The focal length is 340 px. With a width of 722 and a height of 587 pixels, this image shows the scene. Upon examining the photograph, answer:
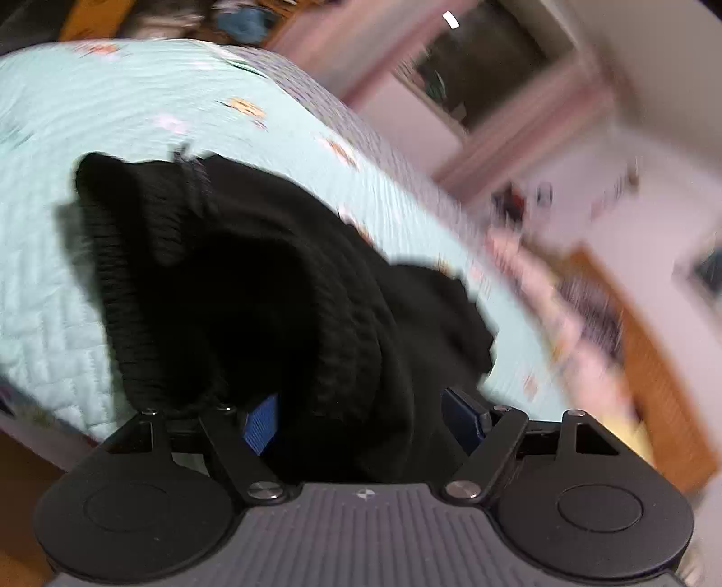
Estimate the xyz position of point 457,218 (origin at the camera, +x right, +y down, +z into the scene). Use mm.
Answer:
(431, -446, 1505)

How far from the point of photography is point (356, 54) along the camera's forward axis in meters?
1.862

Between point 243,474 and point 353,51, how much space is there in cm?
258.7

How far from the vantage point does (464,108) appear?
254.7 cm

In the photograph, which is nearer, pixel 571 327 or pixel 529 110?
pixel 571 327

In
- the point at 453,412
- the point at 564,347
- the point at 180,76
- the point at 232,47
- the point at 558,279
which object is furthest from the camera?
the point at 558,279

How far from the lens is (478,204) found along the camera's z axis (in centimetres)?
264.0

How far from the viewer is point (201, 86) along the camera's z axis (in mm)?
441

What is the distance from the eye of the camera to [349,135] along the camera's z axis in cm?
101.7

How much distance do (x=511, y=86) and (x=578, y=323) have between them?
2.473 m

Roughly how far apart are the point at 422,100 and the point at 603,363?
224.6 cm

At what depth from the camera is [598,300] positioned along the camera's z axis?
1.315 metres

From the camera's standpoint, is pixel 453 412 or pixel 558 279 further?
pixel 558 279

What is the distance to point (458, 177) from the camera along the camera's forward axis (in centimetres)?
252.7

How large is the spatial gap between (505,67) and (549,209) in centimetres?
140.1

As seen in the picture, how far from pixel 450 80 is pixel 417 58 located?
15.44 inches

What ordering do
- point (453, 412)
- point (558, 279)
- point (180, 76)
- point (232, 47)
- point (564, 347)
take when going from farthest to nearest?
point (558, 279) > point (564, 347) > point (232, 47) > point (180, 76) > point (453, 412)

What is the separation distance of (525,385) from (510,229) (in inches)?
84.09

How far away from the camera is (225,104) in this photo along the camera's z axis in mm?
467

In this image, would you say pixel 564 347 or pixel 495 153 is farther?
pixel 495 153

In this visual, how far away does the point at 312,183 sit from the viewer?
0.510 metres

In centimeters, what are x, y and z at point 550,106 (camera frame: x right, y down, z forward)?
(152.4, -170.5, 207.7)

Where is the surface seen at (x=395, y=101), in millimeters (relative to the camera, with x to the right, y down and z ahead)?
(226, -1629, 2224)
